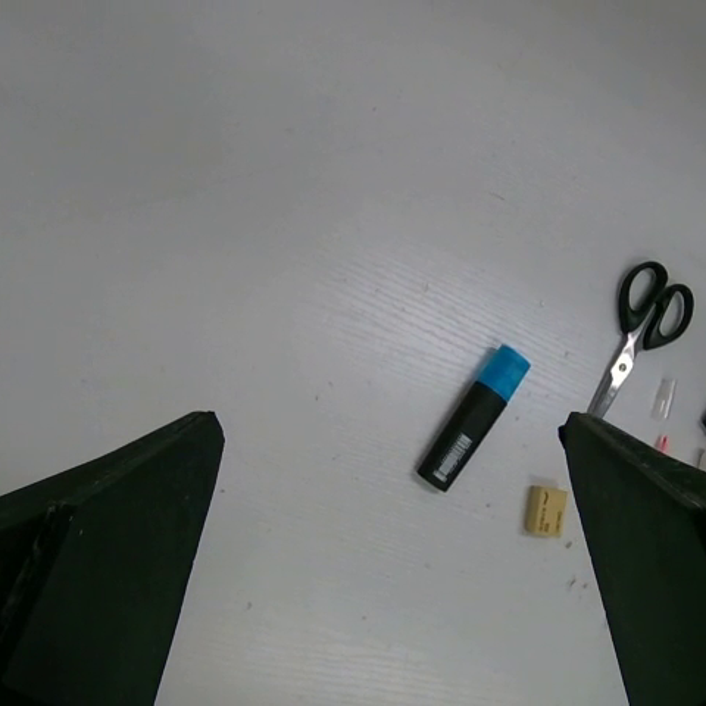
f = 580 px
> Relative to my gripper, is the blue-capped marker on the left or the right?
right
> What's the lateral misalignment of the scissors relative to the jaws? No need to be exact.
177 millimetres to the right
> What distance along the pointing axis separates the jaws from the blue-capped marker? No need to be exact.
147 millimetres
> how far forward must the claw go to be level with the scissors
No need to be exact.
214 millimetres
